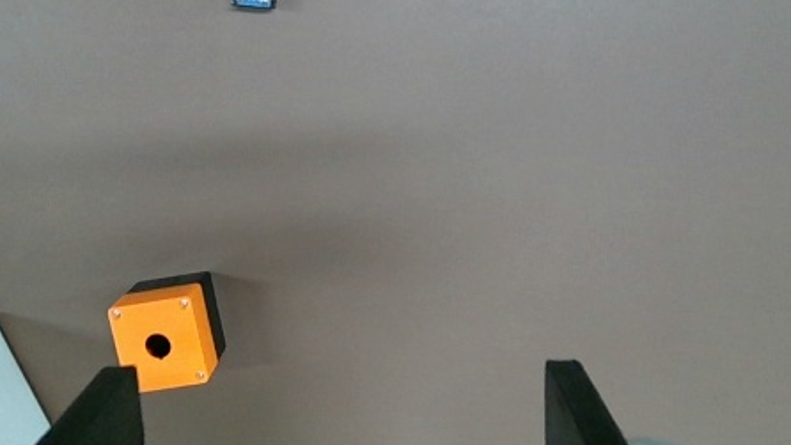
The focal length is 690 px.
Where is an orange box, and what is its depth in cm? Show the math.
Position in the image: (165, 325)
Endpoints: (114, 342), (221, 324)
Size in pixels = sqrt((221 - 114)^2 + (342 - 324)^2) = 109 px
Physical size: about 9.1 cm
Depth = focal length * physical size / size in pixels = 690 * 9.1 / 109 = 57.6 cm
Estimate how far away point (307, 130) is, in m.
0.616
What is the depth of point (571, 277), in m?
0.630
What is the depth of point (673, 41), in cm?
59.8
